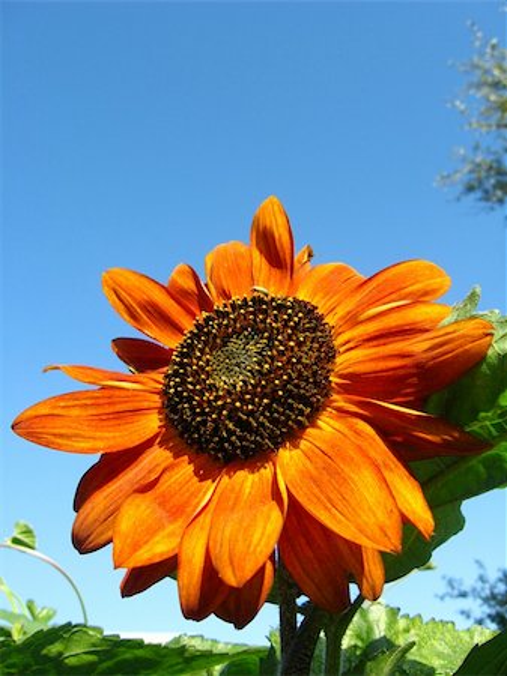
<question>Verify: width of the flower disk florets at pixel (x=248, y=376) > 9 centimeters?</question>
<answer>Nope</answer>
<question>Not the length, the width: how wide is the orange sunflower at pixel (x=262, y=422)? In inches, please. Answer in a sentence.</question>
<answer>Edge to edge, the orange sunflower at pixel (x=262, y=422) spans 5.8 inches.</answer>
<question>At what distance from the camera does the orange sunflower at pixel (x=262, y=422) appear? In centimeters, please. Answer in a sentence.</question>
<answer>The depth of the orange sunflower at pixel (x=262, y=422) is 50.4 centimeters.</answer>
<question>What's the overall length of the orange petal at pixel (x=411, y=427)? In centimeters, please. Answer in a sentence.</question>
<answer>At full length, the orange petal at pixel (x=411, y=427) measures close to 4.8 centimeters.</answer>
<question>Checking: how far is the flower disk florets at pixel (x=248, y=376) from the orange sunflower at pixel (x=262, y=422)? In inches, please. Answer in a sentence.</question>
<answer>Measured in 3D, the distance from the flower disk florets at pixel (x=248, y=376) to the orange sunflower at pixel (x=262, y=422) is 1.0 inches.</answer>
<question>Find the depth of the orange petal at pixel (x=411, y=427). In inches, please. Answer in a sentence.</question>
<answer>Relative to the camera, the orange petal at pixel (x=411, y=427) sits at a depth of 18.1 inches.</answer>
